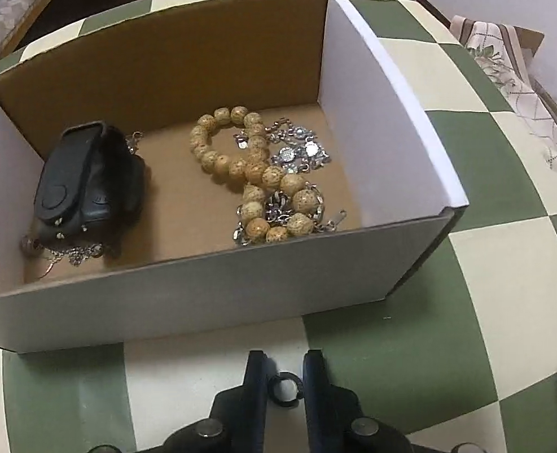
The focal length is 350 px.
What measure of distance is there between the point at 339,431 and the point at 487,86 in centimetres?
24.9

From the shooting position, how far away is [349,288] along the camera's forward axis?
11.3 centimetres

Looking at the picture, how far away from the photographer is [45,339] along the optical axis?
11.0 centimetres

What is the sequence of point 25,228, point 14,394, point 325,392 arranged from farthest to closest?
1. point 25,228
2. point 14,394
3. point 325,392

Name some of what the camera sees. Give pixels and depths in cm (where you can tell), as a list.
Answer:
- wooden bead bracelet [263, 168]
- green-and-cream checked table [477, 168]: 17.0 cm
- black pouch [88, 180]
- open cardboard box [179, 293]: 8.8 cm
- small black ring [284, 385]

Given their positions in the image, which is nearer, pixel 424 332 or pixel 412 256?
pixel 412 256

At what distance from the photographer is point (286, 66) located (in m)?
0.166

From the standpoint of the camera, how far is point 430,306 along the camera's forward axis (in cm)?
13.5

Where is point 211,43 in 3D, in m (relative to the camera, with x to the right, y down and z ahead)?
(-0.031, -0.087, 0.146)

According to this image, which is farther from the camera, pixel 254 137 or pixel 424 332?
pixel 254 137

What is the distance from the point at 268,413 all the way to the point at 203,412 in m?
0.025

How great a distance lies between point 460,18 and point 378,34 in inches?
18.51

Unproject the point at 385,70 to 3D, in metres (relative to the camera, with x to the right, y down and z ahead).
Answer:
(0.034, -0.051, 0.099)

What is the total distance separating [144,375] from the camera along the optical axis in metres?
0.124

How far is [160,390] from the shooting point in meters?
0.121

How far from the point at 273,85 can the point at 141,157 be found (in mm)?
80

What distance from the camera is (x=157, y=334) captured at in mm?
124

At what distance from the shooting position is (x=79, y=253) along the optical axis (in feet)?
0.492
